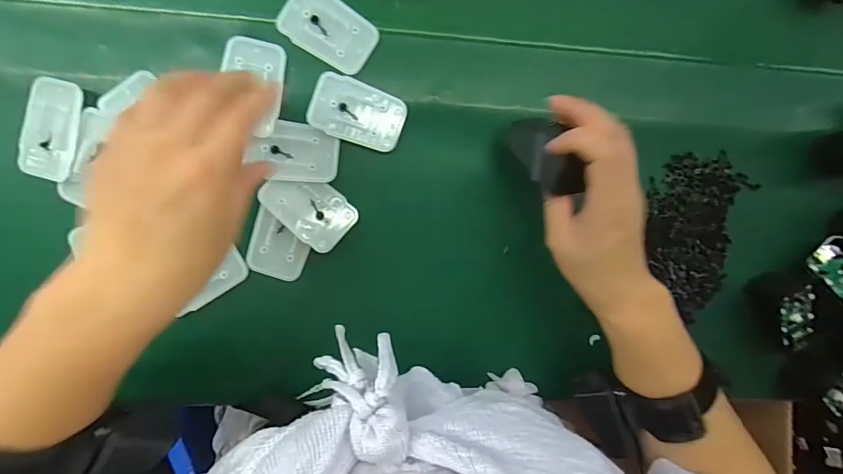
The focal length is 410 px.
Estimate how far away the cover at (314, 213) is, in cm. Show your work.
Edge pixels: (267, 181), (337, 244)
Actual span ≈ 7.3 cm
Span in the image = √((337 - 267)² + (244 - 181)²) = 94 px
Distance from the camera = focal length · actual span / span in the image = 410 · 7.3 / 94 = 31.8 cm
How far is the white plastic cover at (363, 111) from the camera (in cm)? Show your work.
Edge pixels: (311, 97), (402, 129)
Actual span ≈ 7.3 cm
Span in the image = √((402 - 311)² + (129 - 97)²) = 96 px
Distance from the camera = focal length · actual span / span in the image = 410 · 7.3 / 96 = 31.2 cm
